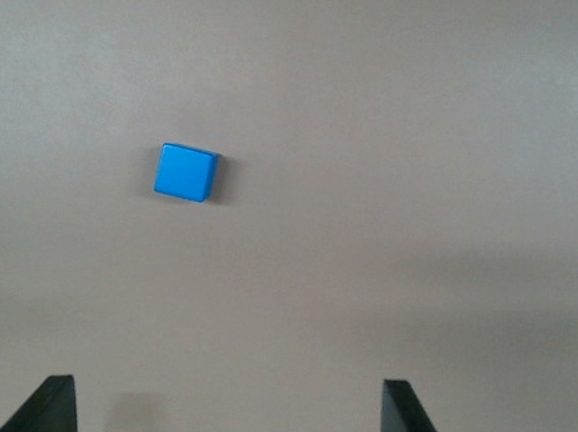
* **lateral move to align with the blue block seen at (186, 172):** 6.6 cm to the left
